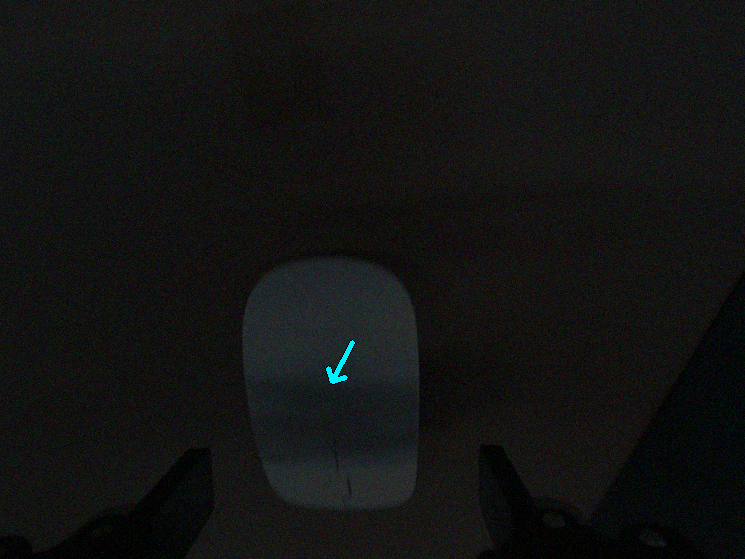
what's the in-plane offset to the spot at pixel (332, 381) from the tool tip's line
Shift it 0.4 cm left and 3.1 cm up.
